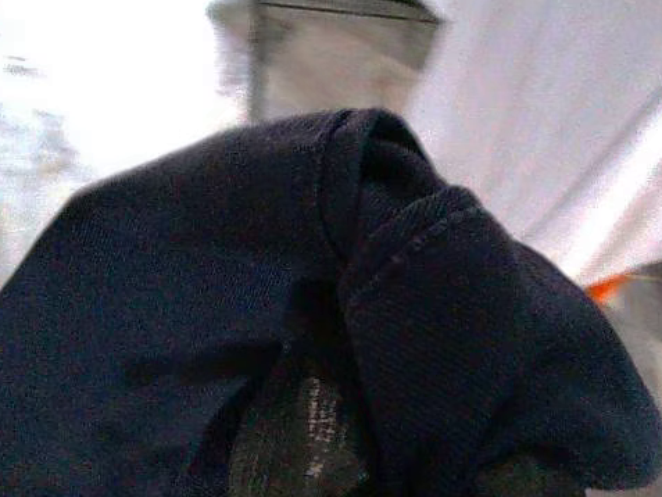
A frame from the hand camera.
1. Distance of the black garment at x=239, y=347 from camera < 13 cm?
yes
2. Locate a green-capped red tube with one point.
not in frame
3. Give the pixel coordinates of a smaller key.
not in frame
